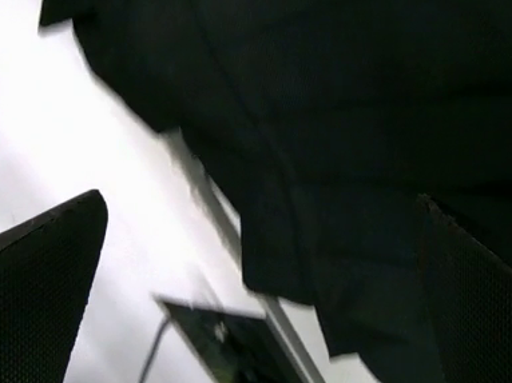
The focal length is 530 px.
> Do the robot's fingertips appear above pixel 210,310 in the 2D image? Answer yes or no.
Yes.
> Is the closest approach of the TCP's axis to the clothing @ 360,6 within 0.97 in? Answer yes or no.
No.
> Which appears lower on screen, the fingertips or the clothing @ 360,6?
The fingertips.
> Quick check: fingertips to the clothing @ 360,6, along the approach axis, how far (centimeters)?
7.6
